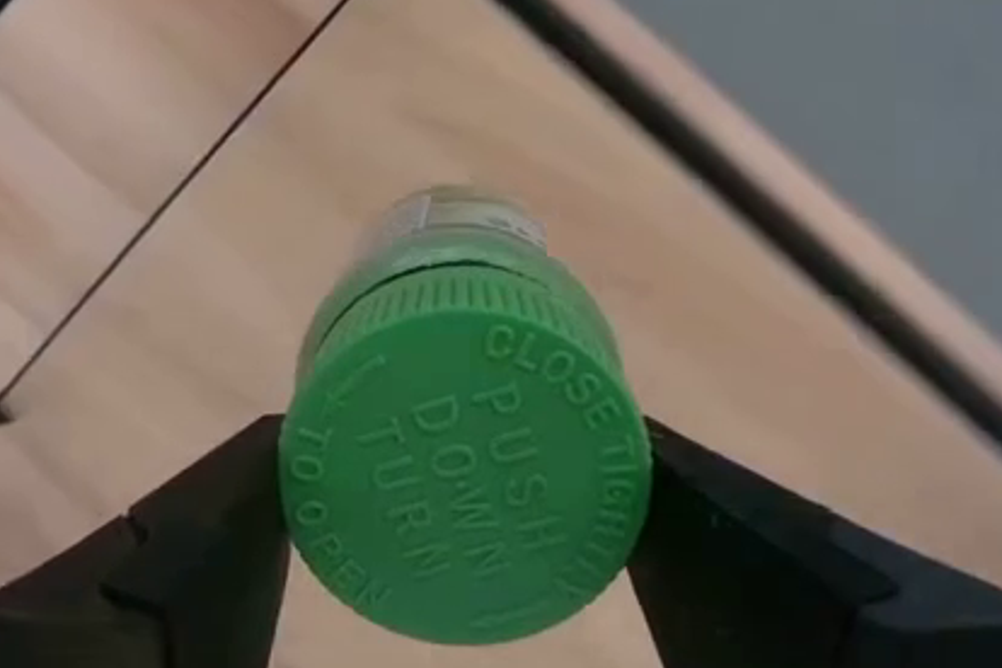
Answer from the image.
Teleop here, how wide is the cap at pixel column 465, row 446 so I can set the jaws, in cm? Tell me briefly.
4.2 centimeters
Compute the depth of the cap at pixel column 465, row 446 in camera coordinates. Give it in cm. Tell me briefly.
Close to 9.1 centimeters.
